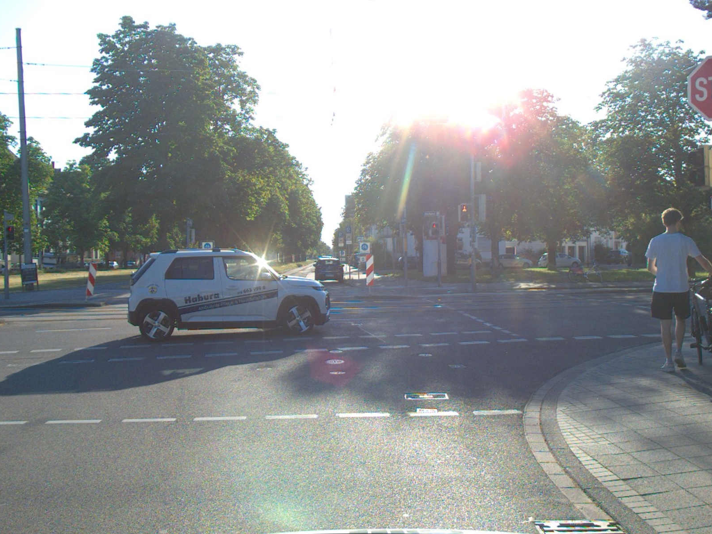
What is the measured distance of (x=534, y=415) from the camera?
276 inches

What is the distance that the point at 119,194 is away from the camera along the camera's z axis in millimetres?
36574

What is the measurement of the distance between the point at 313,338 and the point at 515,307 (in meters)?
7.30

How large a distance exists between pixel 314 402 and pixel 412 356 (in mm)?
3280

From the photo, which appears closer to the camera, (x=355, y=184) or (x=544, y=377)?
(x=544, y=377)

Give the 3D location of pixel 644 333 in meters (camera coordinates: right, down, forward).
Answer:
(5.27, 1.16, 13.03)

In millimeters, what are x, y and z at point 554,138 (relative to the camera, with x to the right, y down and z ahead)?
(9637, -5959, 34745)

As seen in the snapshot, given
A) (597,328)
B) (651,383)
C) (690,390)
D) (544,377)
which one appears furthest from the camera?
(597,328)

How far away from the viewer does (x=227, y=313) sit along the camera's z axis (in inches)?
523

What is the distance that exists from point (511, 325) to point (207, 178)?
25.3 meters

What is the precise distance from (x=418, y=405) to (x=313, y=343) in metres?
5.07

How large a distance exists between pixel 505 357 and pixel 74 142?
103 feet

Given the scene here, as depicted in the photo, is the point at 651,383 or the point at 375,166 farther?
the point at 375,166

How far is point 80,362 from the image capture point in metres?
10.9

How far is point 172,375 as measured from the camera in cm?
965

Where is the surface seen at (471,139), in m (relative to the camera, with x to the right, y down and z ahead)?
(5.47, -5.78, 34.11)

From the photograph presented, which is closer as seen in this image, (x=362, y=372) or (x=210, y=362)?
(x=362, y=372)

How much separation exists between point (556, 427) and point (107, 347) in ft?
28.0

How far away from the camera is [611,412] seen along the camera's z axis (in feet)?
22.6

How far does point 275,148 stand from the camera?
49.4 m

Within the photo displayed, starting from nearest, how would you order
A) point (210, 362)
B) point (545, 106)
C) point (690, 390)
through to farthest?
point (690, 390) → point (210, 362) → point (545, 106)

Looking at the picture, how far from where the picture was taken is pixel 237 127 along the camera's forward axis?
46.8 meters

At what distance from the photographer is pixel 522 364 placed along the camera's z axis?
10.1 metres
